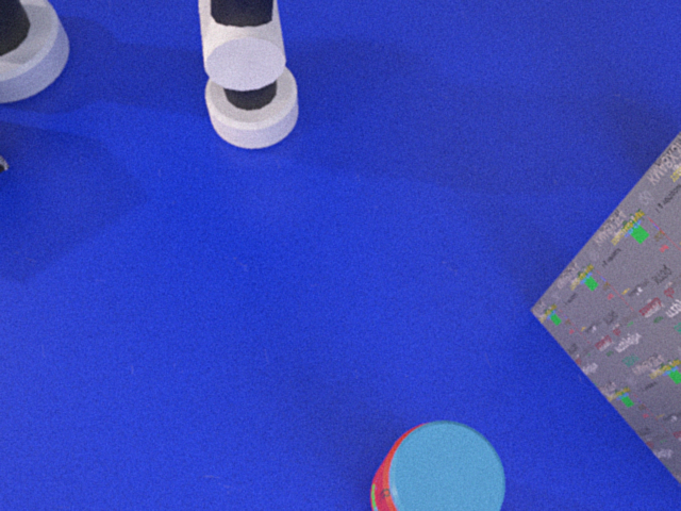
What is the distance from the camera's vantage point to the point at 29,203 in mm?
553

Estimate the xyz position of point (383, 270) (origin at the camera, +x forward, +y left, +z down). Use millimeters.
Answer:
(535, -34, 12)

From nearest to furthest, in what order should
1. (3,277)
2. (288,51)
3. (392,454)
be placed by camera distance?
1. (392,454)
2. (3,277)
3. (288,51)

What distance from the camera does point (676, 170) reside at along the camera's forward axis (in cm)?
31.6

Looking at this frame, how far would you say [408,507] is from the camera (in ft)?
1.110

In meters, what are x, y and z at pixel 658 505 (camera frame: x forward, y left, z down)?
(0.471, -0.217, 0.171)

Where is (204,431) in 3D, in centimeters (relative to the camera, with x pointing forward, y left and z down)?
(48.5, 9.6, 12.4)

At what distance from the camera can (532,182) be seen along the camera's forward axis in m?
0.569

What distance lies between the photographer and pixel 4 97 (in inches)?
22.85

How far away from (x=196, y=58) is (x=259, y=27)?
0.537 feet

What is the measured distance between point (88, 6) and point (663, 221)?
533 mm

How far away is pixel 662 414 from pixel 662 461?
0.183 ft

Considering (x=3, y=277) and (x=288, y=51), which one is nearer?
(x=3, y=277)

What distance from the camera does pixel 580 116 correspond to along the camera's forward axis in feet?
1.955

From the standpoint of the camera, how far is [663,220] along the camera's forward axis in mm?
342

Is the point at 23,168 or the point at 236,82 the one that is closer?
the point at 236,82

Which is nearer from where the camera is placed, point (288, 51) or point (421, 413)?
point (421, 413)

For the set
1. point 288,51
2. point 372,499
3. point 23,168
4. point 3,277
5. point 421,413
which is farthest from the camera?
point 288,51

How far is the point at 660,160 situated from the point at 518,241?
0.751 ft

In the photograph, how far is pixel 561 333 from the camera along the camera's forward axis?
50.2cm

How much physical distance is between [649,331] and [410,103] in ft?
0.946

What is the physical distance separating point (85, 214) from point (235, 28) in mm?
199

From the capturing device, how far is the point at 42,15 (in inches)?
23.02
